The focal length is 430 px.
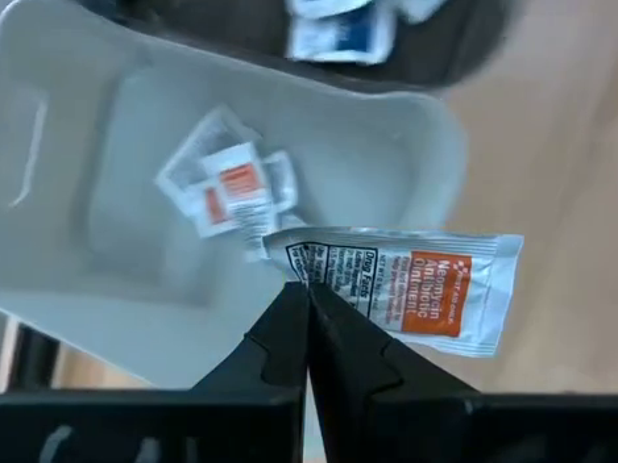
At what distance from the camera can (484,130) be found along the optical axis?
21.4 centimetres

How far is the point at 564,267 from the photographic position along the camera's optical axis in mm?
212

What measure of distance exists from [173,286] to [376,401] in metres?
0.204

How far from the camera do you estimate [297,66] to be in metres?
0.217

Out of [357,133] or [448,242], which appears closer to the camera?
[448,242]

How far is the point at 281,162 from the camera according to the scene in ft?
0.749

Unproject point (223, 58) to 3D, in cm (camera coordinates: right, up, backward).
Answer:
(-4.1, 8.2, -20.0)

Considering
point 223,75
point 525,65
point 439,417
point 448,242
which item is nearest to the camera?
point 439,417

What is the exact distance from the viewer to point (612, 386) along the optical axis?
21.3 centimetres

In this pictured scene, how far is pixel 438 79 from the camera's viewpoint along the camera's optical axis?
0.697ft

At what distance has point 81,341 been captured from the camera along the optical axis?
7.12 inches

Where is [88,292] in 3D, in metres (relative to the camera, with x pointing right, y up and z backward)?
(-0.119, -0.033, -0.220)

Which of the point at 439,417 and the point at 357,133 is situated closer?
the point at 439,417

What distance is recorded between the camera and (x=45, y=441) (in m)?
0.033

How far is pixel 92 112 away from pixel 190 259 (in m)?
0.099

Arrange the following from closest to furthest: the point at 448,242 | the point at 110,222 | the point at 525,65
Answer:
the point at 448,242 → the point at 525,65 → the point at 110,222

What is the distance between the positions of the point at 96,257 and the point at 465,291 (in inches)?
8.39

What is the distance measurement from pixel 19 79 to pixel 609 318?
294mm

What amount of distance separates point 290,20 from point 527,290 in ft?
0.590

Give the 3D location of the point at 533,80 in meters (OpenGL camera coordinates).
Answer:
(0.104, 0.071, -0.208)

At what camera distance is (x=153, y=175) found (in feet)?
0.802

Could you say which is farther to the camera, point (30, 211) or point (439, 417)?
point (30, 211)

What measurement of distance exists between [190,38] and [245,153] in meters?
0.075
